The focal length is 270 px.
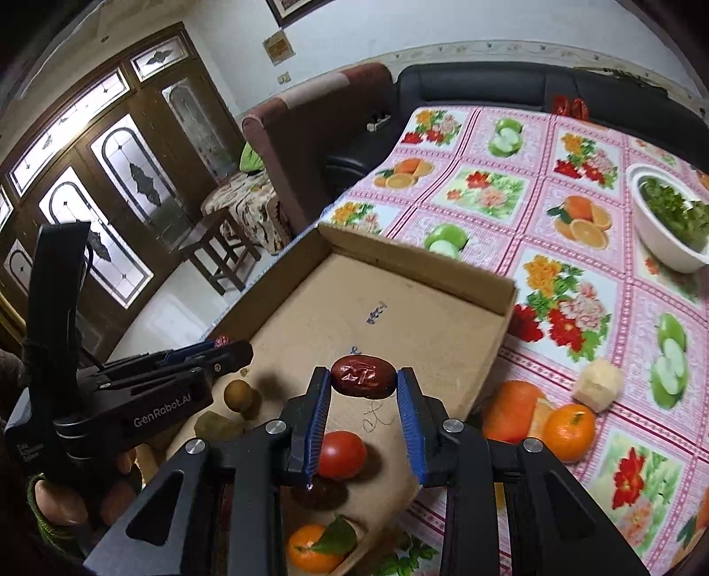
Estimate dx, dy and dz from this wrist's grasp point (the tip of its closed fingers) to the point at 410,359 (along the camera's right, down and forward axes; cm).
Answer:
(3.4, 0.3, 6.4)

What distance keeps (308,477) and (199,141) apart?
328.9cm

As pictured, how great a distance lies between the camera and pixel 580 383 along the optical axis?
0.13 meters

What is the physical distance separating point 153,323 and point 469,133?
2.73 m

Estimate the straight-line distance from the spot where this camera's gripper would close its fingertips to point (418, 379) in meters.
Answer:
0.07

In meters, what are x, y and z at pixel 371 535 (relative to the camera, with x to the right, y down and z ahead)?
(0.005, 0.128, 0.112)

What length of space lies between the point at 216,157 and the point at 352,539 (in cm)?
336.5

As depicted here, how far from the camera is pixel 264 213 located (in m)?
1.51

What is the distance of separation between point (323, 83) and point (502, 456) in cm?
153.3

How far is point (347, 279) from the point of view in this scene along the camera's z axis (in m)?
0.26

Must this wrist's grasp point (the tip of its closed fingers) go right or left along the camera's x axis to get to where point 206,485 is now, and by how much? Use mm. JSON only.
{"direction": "left", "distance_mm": 41}

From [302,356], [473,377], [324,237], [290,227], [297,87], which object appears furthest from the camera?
[290,227]

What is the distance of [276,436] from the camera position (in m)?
0.07

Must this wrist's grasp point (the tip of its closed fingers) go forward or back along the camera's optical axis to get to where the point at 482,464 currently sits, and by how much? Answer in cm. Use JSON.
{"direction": "back", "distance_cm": 7.3}

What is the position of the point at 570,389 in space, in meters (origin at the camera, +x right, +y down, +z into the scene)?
(0.144, 0.058, 0.141)

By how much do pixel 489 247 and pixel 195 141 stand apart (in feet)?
10.45

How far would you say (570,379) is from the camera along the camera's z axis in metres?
0.14

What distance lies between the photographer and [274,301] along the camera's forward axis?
26.6cm

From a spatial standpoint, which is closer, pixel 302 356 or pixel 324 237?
pixel 302 356

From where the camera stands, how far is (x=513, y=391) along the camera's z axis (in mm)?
158

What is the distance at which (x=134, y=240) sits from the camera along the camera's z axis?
2022mm

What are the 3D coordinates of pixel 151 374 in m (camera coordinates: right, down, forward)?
(-0.105, 0.034, 0.103)

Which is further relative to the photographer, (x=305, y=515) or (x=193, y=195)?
(x=193, y=195)

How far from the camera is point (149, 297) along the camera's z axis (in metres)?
2.33

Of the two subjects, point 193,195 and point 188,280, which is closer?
point 188,280

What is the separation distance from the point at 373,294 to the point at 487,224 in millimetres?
141

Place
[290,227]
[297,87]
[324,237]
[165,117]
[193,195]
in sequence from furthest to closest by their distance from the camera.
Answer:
[193,195] > [165,117] > [290,227] > [297,87] > [324,237]
